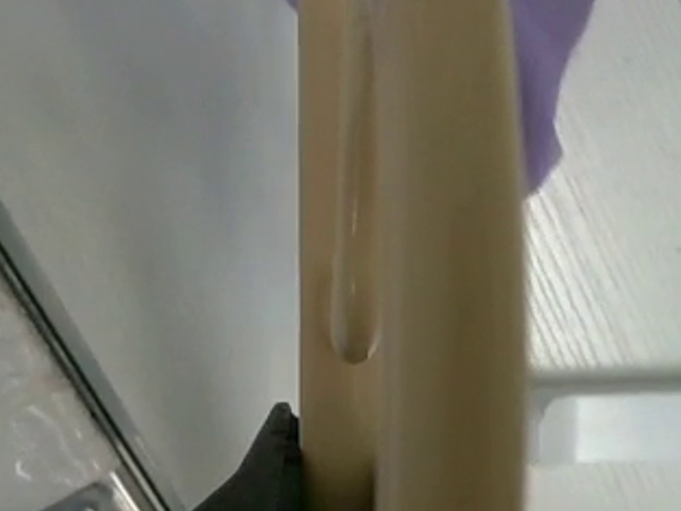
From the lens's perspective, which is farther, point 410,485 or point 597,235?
point 597,235

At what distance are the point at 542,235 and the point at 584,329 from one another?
0.043m

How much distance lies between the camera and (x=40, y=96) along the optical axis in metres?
0.336

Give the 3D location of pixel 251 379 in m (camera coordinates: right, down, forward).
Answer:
(-0.037, 0.052, 0.358)

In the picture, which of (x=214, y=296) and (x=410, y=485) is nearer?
(x=410, y=485)

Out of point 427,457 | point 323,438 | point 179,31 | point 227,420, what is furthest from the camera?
point 227,420

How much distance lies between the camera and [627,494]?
36.5 cm

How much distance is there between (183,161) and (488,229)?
29.5 cm

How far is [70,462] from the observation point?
1.175ft

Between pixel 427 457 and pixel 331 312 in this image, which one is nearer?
pixel 427 457

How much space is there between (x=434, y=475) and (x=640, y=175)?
0.310 meters

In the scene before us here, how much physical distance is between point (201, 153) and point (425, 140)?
0.290 metres

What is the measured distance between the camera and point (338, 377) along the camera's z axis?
0.348 feet

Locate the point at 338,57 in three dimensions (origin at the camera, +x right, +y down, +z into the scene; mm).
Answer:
(0, -25, 109)

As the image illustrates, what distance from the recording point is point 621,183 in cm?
34.0

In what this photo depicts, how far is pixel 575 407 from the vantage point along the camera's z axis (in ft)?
1.109

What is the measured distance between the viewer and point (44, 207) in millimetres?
345

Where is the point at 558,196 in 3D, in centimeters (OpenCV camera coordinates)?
(8.7, -2.3, 34.1)

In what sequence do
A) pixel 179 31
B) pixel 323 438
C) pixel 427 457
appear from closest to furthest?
pixel 427 457
pixel 323 438
pixel 179 31

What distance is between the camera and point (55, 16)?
331 millimetres

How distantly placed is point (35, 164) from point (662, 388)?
0.268 m

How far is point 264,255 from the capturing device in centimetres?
34.7

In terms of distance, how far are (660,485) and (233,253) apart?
0.208 metres
